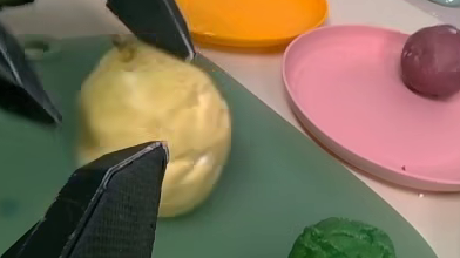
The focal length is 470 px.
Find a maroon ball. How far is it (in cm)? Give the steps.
Location: (437, 60)
Edges: (437, 26), (437, 97)
Size in pixels = 97 - 26 = 71 px
Actual size ≈ 5.8 cm
Distance from the camera = focal length × actual size / size in pixels = 470 × 5.8 / 71 = 38.4 cm
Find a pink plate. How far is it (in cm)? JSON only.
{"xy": [385, 140], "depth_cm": 32.9}
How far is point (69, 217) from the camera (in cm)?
6.5
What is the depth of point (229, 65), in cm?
36.3
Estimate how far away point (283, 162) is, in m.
0.288
